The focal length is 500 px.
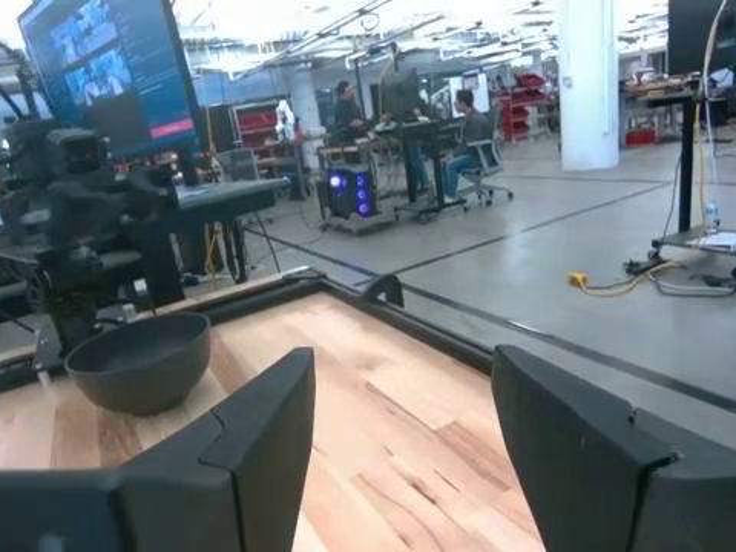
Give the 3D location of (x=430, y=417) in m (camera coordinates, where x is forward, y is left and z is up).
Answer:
(0.450, -0.056, -0.128)

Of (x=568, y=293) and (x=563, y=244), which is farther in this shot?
(x=563, y=244)

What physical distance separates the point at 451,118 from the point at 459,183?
735mm

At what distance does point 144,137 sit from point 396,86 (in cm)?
403.2

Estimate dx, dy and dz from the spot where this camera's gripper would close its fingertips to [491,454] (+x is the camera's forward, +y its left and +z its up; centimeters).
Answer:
(28.2, -8.9, -12.2)

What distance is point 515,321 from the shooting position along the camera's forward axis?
102.71 inches

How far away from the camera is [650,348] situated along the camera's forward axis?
7.053ft

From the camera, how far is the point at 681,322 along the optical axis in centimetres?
232.7

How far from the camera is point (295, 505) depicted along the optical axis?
84mm

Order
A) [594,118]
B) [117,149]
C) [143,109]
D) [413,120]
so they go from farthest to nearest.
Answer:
[594,118] → [413,120] → [117,149] → [143,109]

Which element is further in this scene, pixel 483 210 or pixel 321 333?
pixel 483 210

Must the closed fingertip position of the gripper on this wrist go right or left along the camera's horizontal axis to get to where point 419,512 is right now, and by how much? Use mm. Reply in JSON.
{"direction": "right", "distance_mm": 27}

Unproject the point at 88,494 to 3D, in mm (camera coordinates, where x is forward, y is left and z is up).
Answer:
(34, 20, -15)

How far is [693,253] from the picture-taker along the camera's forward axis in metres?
3.048

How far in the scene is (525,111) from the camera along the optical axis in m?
5.951

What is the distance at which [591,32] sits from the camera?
506.6cm

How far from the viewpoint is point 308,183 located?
5814 millimetres

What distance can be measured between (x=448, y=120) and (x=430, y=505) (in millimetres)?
4906

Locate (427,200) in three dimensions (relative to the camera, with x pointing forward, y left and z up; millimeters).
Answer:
(5257, -618, 799)

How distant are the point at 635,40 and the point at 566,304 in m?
4.259

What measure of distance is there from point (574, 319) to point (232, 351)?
2241 mm

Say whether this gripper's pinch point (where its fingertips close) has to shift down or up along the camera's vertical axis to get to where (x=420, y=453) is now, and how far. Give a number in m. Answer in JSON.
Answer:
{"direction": "down", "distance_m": 0.125}

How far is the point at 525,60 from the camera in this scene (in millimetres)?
5885

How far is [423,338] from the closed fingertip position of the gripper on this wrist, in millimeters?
497

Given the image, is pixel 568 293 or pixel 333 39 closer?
pixel 568 293

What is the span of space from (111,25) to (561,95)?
528.0cm

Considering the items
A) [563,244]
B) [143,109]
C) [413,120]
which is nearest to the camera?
[143,109]
